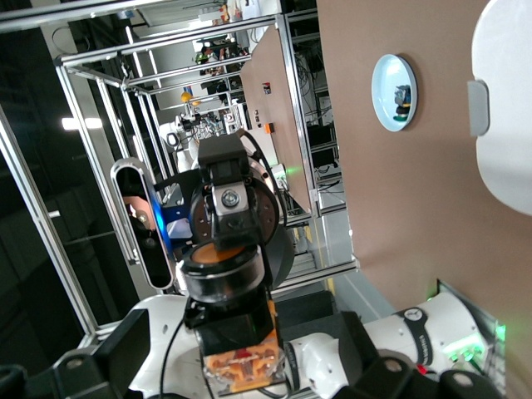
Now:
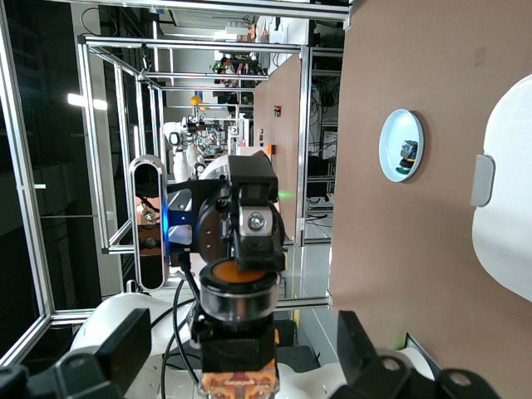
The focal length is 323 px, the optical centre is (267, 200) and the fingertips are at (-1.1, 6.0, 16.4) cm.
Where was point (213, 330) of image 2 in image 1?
[204, 314]
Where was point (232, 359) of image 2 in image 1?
[229, 338]
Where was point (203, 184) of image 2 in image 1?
[188, 175]
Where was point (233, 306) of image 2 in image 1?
[218, 286]
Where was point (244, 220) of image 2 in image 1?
[218, 200]
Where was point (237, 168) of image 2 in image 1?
[204, 150]
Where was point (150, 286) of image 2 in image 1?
[161, 285]
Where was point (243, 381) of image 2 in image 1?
[246, 357]
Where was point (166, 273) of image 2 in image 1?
[173, 269]
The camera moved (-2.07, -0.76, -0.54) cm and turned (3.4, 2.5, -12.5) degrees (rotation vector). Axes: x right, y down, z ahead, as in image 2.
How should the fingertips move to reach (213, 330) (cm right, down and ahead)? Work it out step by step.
Same point in image 1: (204, 314)
Lens distortion: small
Corrected for the turn = (204, 314) rotated by (-3.4, -2.5, 12.5) degrees = (162, 319)
Disparity in x = 162 − 213 = -51 px
Pixels from centre = 162 − 267 = -105 px
Depth = (focal length × move right − pixels from centre × move ahead) / disparity = (323 × (-2.07) − (-105) × (-0.54)) / (-51) = (-668.61 − 56.7) / (-51) = -725.31 / (-51) = 14.2 cm
Right of the camera = (x − centre x) × depth / focal length = (213 − 267) × 14.2 / 323 = -2.4 cm
Down from the camera = (y − centre y) × depth / focal length = (330 − 200) × 14.2 / 323 = 5.7 cm
Offset = (right, down, depth) − fingertips = (-2.4, 5.7, 14.2) − (-1.1, 6.0, 16.4) = (-1.3, -0.3, -2.2) cm
If I closed now, would that point be between the fingertips? yes
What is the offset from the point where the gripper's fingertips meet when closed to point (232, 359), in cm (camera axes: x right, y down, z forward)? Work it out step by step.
Same point in image 1: (229, 338)
Lens distortion: small
Corrected for the turn = (229, 338) rotated by (-3.4, -2.5, 12.5) degrees = (181, 349)
Disparity in x = 181 − 232 = -51 px
Pixels from centre = 181 − 267 = -86 px
Depth = (focal length × move right − pixels from centre × move ahead) / disparity = (323 × (-2.07) − (-86) × (-0.54)) / (-51) = (-668.61 − 46.44) / (-51) = -715.05 / (-51) = 14.0 cm
Right of the camera = (x − centre x) × depth / focal length = (232 − 267) × 14.0 / 323 = -1.5 cm
Down from the camera = (y − centre y) × depth / focal length = (359 − 200) × 14.0 / 323 = 6.9 cm
Offset = (right, down, depth) − fingertips = (-1.5, 6.9, 14.0) − (-1.1, 6.0, 16.4) = (-0.4, 0.9, -2.4) cm
If I closed now, would that point be between the fingertips? yes
